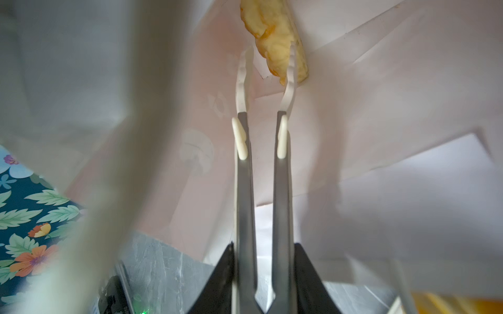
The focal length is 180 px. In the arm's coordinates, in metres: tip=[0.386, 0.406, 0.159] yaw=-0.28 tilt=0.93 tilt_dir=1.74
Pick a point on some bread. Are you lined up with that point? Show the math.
Bread: at (266, 15)
Spot straight below the gripper: (261, 252)
Error right in the picture ~ -0.005 m, ignoring height (the point only appears right of the landing spot because of the viewpoint)
Error up in the picture ~ 0.194 m
Picture right, in the arm's axes = (cos(yaw), sin(yaw)) = (cos(-0.28), sin(-0.28)) = (0.961, -0.276)
Picture up, in the arm's axes = (-sin(yaw), cos(yaw)) = (0.276, 0.961)
Move = error right * picture right + error up * picture up = -0.005 * (0.961, -0.276) + 0.194 * (0.276, 0.961) = (0.049, 0.188) m
Target = tip + move = (0.386, 0.406) + (0.049, 0.188) = (0.435, 0.594) m
Distance to move = sqrt(0.049**2 + 0.188**2) = 0.194 m
Lined up (within 0.02 m)? 0.194 >= 0.02, so no
